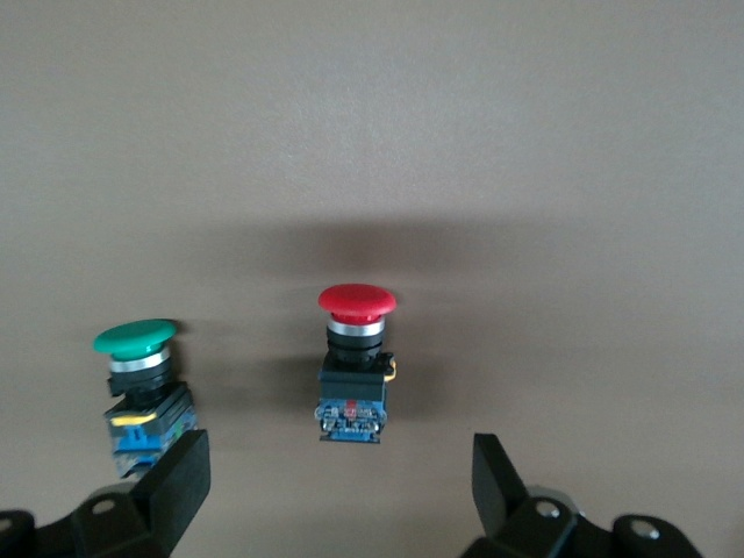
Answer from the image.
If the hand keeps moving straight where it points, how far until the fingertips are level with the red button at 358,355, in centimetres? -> 6.3 cm
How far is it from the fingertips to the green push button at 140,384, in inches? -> 5.0 in
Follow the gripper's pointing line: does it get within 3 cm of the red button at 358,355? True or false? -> true
